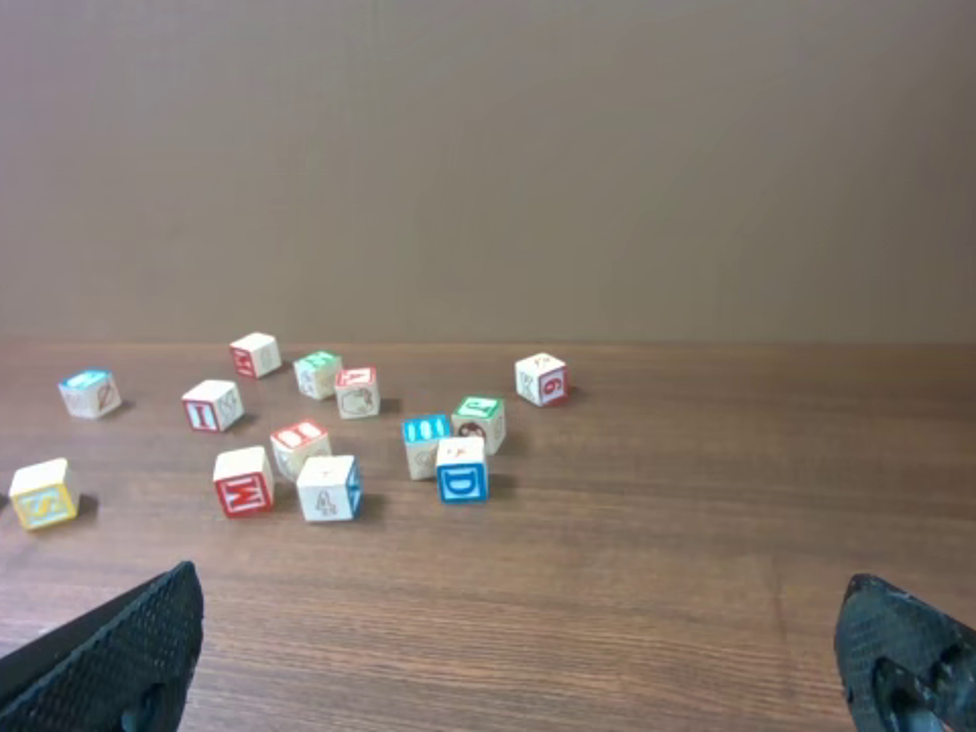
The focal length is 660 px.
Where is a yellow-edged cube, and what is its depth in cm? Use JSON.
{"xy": [45, 497], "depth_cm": 41.9}
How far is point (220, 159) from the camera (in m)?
0.61
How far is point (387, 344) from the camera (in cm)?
66.2
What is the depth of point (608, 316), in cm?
62.2
